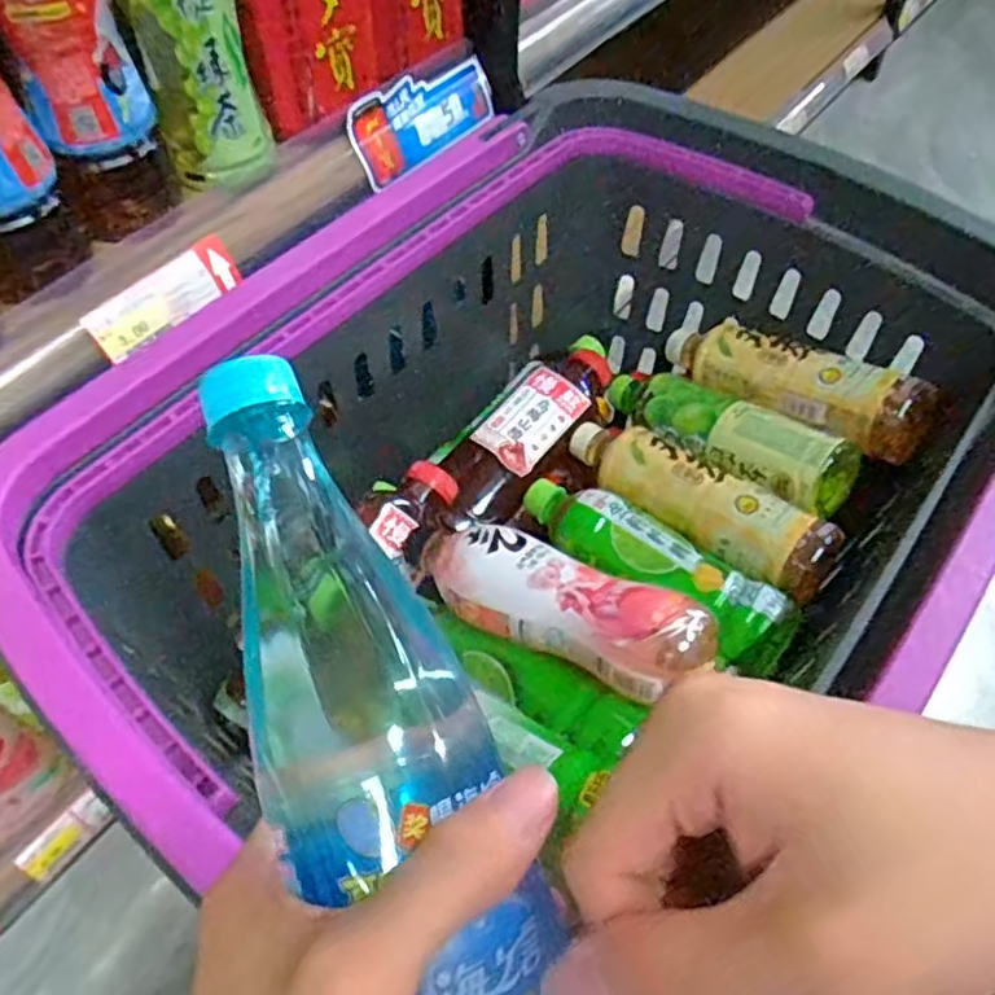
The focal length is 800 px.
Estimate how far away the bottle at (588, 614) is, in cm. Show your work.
Endpoints: (430, 538), (710, 668)
Real span ≈ 18.9 cm
Apparent span = √((710 - 430)² + (668 - 538)²) = 309 px
Depth = focal length · real span / apparent span = 800 · 18.9 / 309 = 48.9 cm
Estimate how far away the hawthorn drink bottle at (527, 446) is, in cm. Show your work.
Endpoints: (450, 512), (610, 368)
Real span ≈ 17.5 cm
Apparent span = √((610 - 450)² + (512 - 368)²) = 215 px
Depth = focal length · real span / apparent span = 800 · 17.5 / 215 = 65.1 cm
